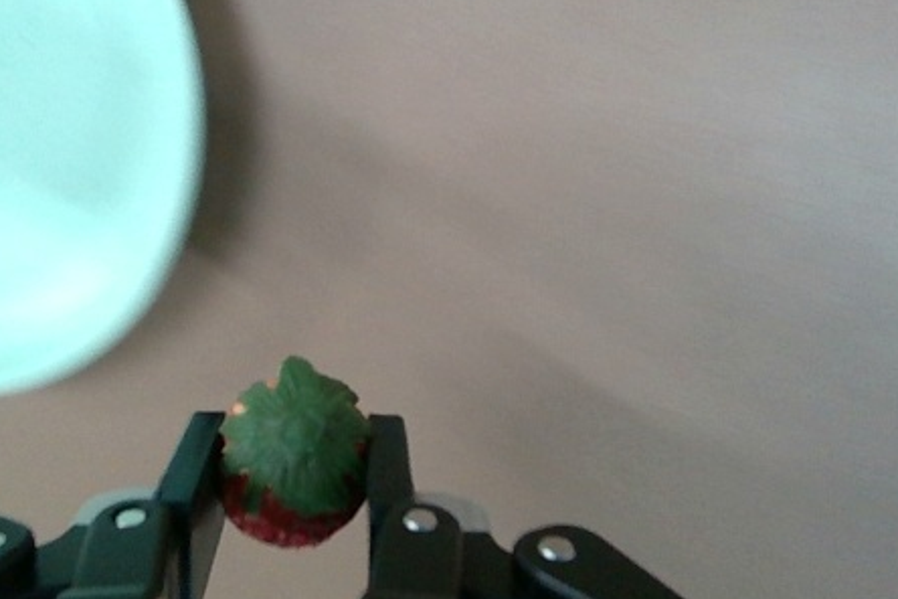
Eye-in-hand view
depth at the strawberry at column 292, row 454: 14 centimeters
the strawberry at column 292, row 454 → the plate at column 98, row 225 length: 14 centimeters
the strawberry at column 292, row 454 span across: 3 centimeters
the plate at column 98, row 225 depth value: 26 centimeters
